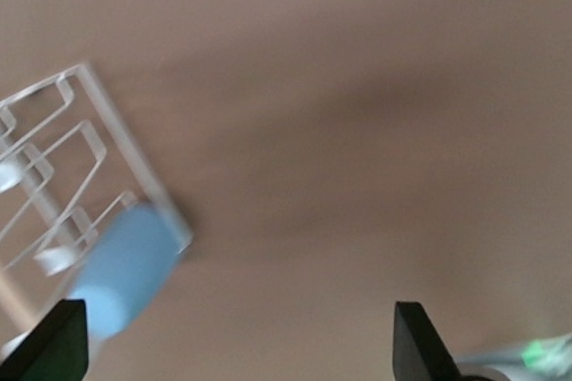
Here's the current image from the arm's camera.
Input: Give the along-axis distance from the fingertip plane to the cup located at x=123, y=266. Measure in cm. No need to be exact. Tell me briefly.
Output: Approx. 29cm.
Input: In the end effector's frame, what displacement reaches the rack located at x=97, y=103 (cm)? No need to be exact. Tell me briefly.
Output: I'd say 17cm left, 4cm up and 37cm forward.
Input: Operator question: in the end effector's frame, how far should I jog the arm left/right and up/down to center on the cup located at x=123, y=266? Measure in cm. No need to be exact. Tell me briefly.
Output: You'd move 13cm left and 10cm down.
